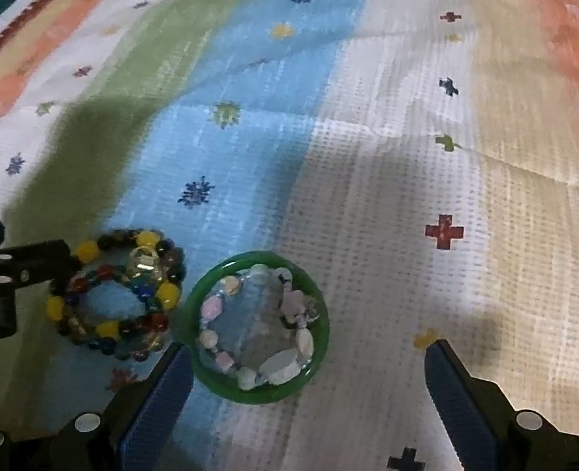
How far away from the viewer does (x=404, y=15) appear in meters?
0.276

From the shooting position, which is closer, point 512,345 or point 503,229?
point 512,345

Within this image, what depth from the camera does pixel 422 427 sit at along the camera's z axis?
0.457 ft

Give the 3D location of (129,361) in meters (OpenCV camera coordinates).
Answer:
(-0.085, 0.064, 0.172)

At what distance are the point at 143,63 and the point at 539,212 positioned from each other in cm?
32.2

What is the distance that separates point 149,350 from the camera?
16.8 cm

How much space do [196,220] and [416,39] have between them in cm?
21.8

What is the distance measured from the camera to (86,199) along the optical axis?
221 millimetres

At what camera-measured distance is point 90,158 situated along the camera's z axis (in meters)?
0.237

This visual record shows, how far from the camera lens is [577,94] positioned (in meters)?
0.223

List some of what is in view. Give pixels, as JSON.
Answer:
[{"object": "pastel bracelet", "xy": [256, 337]}]

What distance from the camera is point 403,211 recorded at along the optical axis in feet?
0.617

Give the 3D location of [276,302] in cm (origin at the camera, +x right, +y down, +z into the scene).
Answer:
(-0.7, 3.2, 17.7)

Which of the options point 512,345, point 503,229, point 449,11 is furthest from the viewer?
point 449,11

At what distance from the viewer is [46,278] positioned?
13.8 cm

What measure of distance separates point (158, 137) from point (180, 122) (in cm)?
1.8

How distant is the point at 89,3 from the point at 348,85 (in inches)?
16.04

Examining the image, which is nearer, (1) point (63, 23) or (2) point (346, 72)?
(2) point (346, 72)
